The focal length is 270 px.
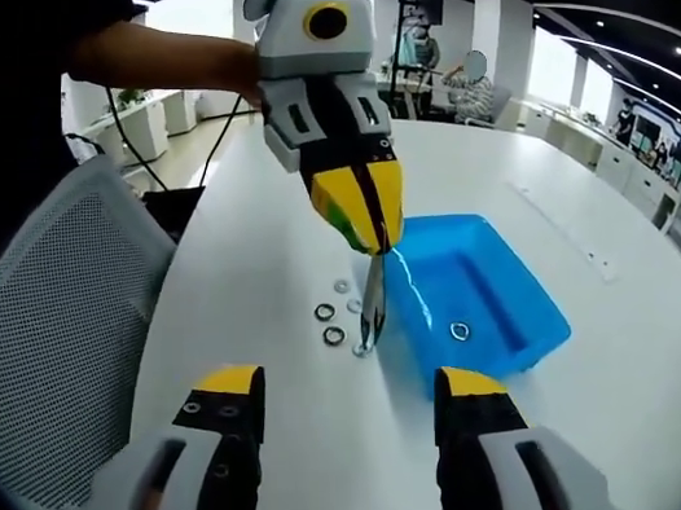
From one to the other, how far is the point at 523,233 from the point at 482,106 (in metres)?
1.999

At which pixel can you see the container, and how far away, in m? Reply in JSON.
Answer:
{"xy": [518, 319], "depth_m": 0.212}

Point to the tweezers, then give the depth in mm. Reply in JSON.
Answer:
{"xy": [374, 300], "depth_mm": 165}

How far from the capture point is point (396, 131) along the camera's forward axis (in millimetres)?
688

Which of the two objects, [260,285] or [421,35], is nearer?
[260,285]

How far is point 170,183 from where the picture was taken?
2.114m

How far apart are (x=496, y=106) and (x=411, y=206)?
85.07 inches

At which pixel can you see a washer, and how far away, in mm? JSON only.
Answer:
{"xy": [361, 348], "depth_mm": 213}

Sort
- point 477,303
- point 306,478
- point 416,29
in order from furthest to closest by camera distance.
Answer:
1. point 416,29
2. point 477,303
3. point 306,478

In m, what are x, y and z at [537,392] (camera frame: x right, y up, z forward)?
(0.167, -0.120, 0.167)

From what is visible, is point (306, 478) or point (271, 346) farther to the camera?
point (271, 346)

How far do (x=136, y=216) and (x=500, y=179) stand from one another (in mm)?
622

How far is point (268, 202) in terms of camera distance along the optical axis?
1.258 ft

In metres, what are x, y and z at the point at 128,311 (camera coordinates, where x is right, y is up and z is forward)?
(-0.223, -0.060, 0.221)

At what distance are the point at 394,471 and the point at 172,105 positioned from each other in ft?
14.282

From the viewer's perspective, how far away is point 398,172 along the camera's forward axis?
0.145 metres

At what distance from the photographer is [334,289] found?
263mm

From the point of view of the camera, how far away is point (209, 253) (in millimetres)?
299

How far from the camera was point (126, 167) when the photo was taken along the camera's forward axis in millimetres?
2566

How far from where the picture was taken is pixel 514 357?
14.6 cm

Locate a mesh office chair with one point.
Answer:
(52, 319)
